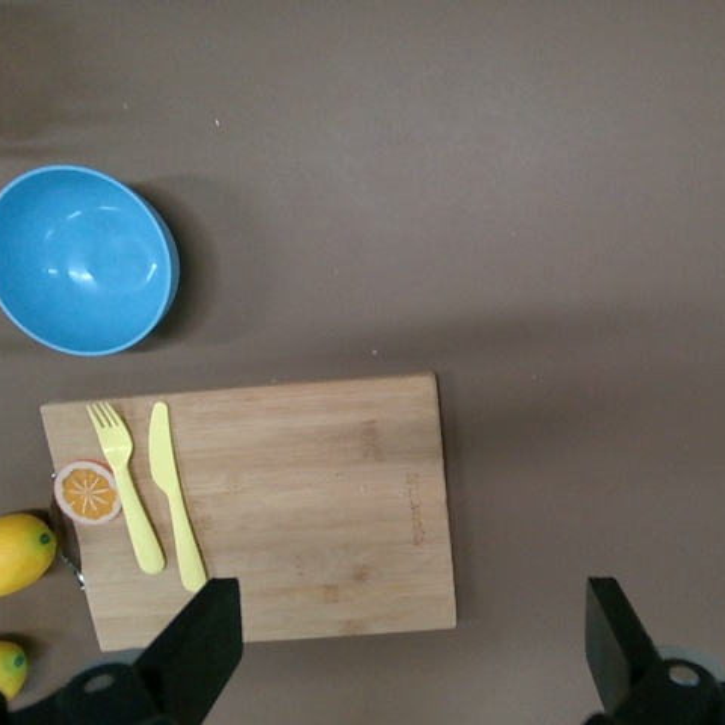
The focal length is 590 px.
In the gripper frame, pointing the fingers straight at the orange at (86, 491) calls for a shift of 30.2cm left and 7.1cm down.
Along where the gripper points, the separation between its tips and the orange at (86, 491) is 32.5cm.
